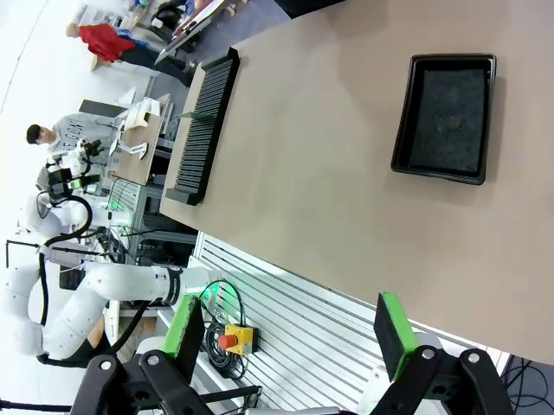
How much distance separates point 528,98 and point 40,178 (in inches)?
44.90

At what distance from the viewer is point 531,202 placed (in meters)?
0.289

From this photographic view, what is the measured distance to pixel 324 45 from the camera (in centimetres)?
60.1

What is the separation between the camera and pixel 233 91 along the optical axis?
845 millimetres

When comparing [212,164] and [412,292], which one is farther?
[212,164]

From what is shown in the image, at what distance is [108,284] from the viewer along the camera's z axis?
0.765 metres

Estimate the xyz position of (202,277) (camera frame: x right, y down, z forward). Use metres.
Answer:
(-0.255, 0.221, 1.022)

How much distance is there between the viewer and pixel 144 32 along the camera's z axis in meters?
3.401

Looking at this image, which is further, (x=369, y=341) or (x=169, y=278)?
(x=169, y=278)

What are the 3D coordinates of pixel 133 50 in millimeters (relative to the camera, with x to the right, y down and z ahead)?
(-1539, -1732, 2755)

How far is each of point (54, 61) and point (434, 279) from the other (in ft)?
15.989

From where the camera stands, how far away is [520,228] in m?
0.297

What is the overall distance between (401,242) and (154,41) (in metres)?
4.284

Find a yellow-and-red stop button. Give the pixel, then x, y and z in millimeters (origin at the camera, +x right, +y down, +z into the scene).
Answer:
(229, 340), at (-130, 341, 781)

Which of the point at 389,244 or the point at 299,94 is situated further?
the point at 299,94

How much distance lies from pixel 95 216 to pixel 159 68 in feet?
7.673

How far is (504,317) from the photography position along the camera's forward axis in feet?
0.961

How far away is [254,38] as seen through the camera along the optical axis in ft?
2.688
